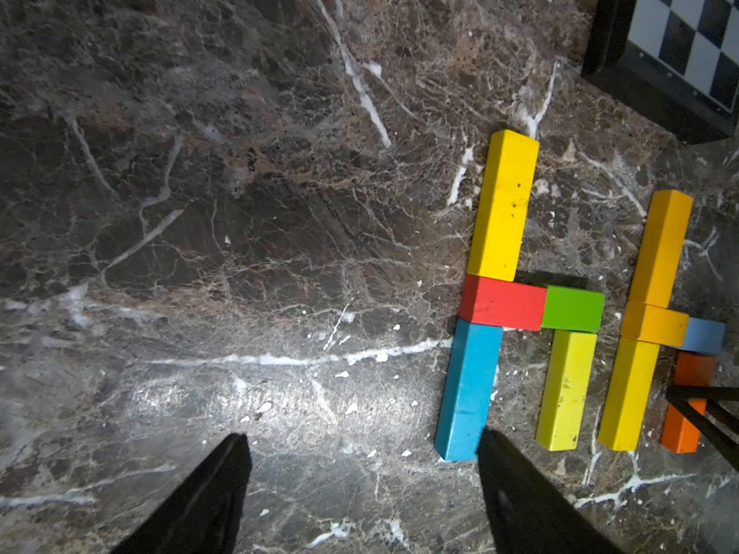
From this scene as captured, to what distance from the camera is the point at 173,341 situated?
16.2cm

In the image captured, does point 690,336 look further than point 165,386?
Yes

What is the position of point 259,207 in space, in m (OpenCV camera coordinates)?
(-0.060, -0.036, 0.169)

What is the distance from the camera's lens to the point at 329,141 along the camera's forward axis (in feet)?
0.581

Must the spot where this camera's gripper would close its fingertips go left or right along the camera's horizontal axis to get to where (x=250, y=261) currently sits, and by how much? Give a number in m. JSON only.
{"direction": "left", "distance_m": 0.063}

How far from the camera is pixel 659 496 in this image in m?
0.329

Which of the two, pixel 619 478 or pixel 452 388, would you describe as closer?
pixel 452 388

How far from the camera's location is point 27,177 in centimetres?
13.4

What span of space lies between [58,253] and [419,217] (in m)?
0.190

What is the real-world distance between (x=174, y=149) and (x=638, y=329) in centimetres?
35.8

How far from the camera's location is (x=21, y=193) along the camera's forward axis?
0.134 m

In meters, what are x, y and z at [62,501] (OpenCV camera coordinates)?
(-0.155, 0.106, 0.154)

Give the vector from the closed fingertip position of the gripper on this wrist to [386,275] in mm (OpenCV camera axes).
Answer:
(13, -49, 103)

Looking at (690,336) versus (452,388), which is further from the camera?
(690,336)

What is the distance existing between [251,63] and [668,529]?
0.545m

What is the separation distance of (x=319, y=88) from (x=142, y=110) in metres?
0.089

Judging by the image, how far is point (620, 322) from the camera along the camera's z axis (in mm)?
280

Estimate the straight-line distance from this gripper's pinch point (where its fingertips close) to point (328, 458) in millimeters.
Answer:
122

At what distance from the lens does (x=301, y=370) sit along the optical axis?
0.188 meters

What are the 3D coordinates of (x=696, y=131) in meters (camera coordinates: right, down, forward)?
(0.266, -0.111, 0.259)

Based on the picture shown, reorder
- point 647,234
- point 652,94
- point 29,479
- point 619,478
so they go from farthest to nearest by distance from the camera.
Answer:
point 619,478, point 647,234, point 652,94, point 29,479

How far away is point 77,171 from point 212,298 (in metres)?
0.081

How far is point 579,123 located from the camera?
9.36 inches

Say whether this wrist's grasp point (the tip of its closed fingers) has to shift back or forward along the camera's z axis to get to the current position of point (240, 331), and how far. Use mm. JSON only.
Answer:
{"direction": "forward", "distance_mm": 77}

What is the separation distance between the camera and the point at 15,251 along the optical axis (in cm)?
13.5

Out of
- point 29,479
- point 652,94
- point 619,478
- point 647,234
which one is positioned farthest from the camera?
point 619,478

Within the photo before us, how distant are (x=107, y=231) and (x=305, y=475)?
0.170 m
